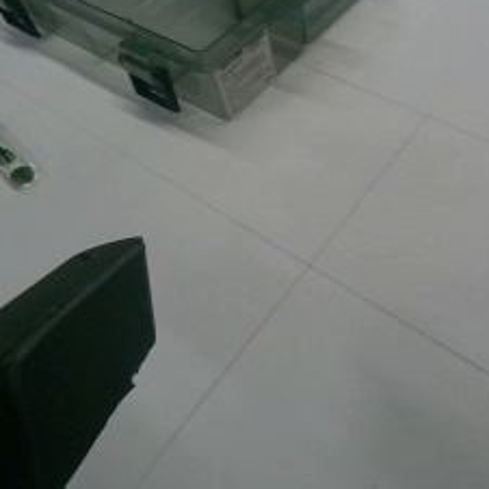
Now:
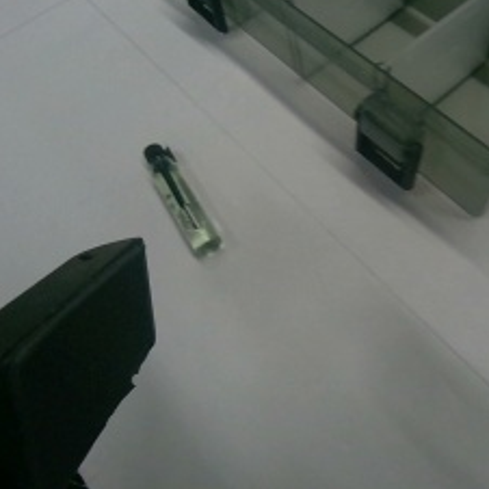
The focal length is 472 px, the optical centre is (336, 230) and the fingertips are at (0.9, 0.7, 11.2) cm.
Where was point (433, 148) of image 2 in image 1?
[177, 71]
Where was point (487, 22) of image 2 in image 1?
out of view
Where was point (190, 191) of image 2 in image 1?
[8, 144]
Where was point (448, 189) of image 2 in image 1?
[206, 105]
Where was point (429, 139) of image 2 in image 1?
[172, 65]
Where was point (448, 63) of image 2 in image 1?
[198, 21]
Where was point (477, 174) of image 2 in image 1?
[204, 77]
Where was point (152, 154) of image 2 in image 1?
out of view
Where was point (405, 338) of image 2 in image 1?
[176, 206]
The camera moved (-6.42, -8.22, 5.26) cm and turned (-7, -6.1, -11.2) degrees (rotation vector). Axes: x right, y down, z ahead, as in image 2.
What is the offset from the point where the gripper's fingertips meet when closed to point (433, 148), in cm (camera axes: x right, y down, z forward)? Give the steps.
Same point in image 1: (177, 71)
Lens distortion: small
With the camera's turn undone = (177, 71) rotated by (7, 6.1, 11.2) degrees = (264, -15)
Parallax in x = 264 - 433 = -169 px
Pixels from centre = 264 - 336 = -72 px
Depth = (focal length * move right - pixels from centre * move ahead) / parallax = (472 * (-6.42) - (-72) * 5.26) / (-169) = (-3030.24 - (-378.72)) / (-169) = -2651.52 / (-169) = 15.7 cm
Right of the camera = (x - centre x) * depth / focal length = (433 - 336) * 15.7 / 472 = 3.2 cm
Down from the camera = (y - centre y) * depth / focal length = (148 - 230) * 15.7 / 472 = -2.7 cm
From the fingertips = (right, down, depth) - fingertips = (3.2, -2.7, 15.7) - (0.9, 0.7, 11.2) = (2.3, -3.4, 4.5) cm
Is that point where the fingertips would close? no
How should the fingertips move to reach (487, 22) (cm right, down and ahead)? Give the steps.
Same point in image 1: out of view, so can't triangulate
Depth by eye: about 17.4 cm
Right of the camera = (x - centre x) * depth / focal length = (487 - 336) * 17.4 / 472 = 5.6 cm
Down from the camera = (y - centre y) * depth / focal length = (22 - 230) * 17.4 / 472 = -7.7 cm
From the fingertips = (right, down, depth) - fingertips = (5.6, -7.7, 17.4) - (0.9, 0.7, 11.2) = (4.7, -8.4, 6.2) cm
Is that point where the fingertips would close? no
